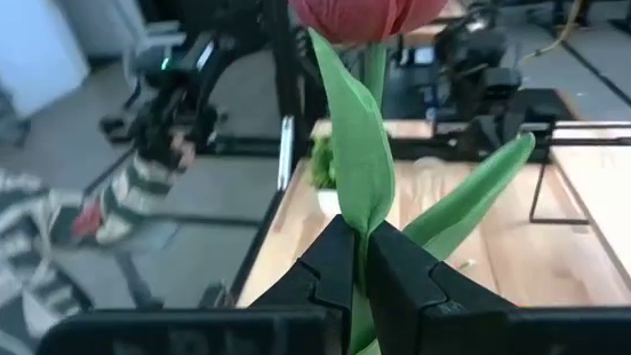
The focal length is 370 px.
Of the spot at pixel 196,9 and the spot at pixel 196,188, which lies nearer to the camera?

The spot at pixel 196,188

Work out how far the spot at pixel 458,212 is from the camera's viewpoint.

12 cm

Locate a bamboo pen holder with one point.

No bamboo pen holder in view, so I can't say.

